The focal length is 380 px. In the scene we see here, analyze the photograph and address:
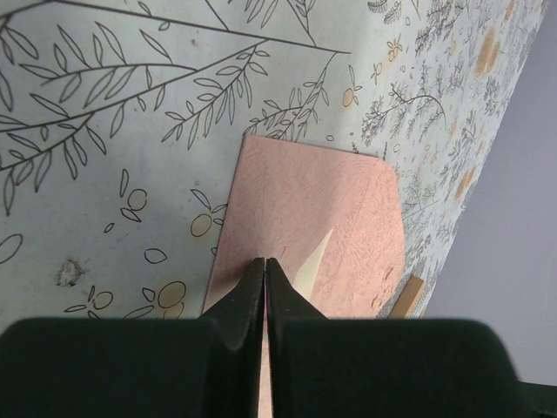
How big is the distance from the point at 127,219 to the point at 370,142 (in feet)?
0.460

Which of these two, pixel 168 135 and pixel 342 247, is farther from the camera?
pixel 342 247

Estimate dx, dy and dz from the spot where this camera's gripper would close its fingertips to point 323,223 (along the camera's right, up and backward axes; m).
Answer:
(0.027, 0.013, -0.035)

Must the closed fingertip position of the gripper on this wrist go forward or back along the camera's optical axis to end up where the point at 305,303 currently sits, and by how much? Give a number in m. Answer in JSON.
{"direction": "back", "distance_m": 0.053}

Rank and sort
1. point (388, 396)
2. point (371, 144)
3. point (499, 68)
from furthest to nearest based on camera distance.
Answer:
point (499, 68) > point (371, 144) > point (388, 396)

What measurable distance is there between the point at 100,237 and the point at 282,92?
74 millimetres

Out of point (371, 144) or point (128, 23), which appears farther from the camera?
point (371, 144)

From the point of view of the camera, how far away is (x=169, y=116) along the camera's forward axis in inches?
3.70

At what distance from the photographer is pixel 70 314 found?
0.091 meters

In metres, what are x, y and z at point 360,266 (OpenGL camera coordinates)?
(0.055, -0.038, -0.251)

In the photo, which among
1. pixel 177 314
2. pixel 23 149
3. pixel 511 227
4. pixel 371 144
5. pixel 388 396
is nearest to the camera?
pixel 388 396

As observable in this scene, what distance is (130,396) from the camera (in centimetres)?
3.0

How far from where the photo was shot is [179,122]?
0.319ft

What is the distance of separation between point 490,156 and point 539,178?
74mm

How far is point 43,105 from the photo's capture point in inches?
2.78

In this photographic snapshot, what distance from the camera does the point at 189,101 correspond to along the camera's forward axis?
97 millimetres

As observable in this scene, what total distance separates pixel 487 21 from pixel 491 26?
1.5 centimetres

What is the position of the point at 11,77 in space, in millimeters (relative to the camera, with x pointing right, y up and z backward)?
(-47, 23, -65)

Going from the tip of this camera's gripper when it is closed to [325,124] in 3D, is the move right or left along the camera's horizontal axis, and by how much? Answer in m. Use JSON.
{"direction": "right", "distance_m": 0.024}

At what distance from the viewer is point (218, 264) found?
0.131 metres

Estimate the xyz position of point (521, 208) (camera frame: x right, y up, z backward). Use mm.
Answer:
(375, 1, -581)

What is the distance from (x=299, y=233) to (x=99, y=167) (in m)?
0.101

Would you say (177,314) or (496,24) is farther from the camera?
(496,24)

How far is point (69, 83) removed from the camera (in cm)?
7.3

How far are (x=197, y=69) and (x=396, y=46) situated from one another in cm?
12.4

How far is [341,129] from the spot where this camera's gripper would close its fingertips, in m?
0.068

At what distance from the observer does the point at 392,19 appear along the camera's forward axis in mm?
170
